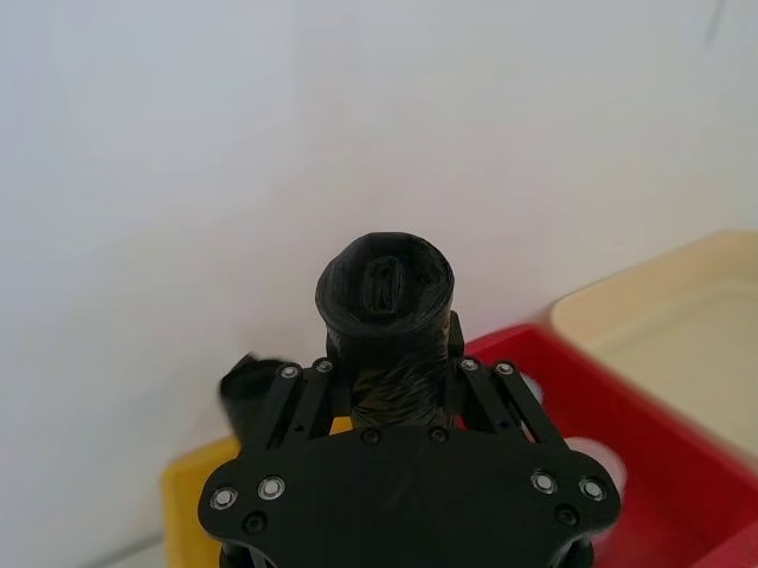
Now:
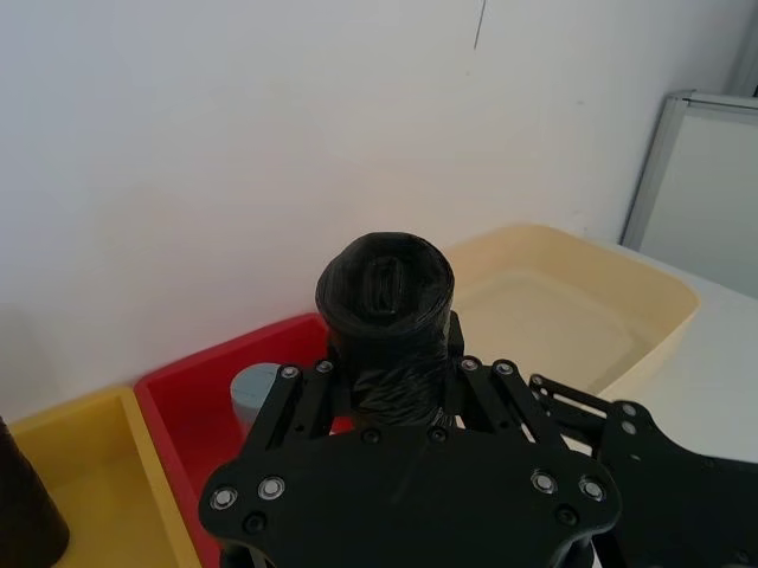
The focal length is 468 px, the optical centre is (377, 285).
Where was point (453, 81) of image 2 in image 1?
[676, 78]
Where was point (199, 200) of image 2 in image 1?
[442, 213]
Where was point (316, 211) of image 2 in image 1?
[536, 220]
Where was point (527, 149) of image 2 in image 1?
[743, 145]
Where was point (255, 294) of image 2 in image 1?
[477, 304]
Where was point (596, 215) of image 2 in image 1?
out of view
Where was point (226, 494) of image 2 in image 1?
on the gripper
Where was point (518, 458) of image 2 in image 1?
on the gripper
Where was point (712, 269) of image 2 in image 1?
out of view
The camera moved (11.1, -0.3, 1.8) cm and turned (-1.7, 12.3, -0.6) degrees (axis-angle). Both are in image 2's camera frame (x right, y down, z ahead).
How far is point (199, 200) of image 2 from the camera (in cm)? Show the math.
Same point in image 1: (442, 213)
Lens distortion: small
Corrected for the turn = (442, 213) rotated by (1.7, -12.3, 0.6) degrees = (342, 199)
Shift in x = 342 - 199 = 143 px
Pixels from centre = 342 - 377 = -35 px
Depth = (focal length * move right - pixels from centre * move ahead) / shift = (468 * 11.1 - (-35) * 1.8) / 143 = (5194.8 - (-63)) / 143 = 5257.8 / 143 = 36.8 cm
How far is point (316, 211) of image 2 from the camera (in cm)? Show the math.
Same point in image 1: (536, 220)
Lens distortion: small
Corrected for the turn = (536, 220) rotated by (1.7, -12.3, 0.6) degrees = (431, 210)
Shift in x = 431 - 316 = 115 px
Pixels from centre = 431 - 377 = 54 px
Depth = (focal length * move right - pixels from centre * move ahead) / shift = (468 * 11.1 - 54 * 1.8) / 115 = (5194.8 - 97.2) / 115 = 5097.6 / 115 = 44.3 cm
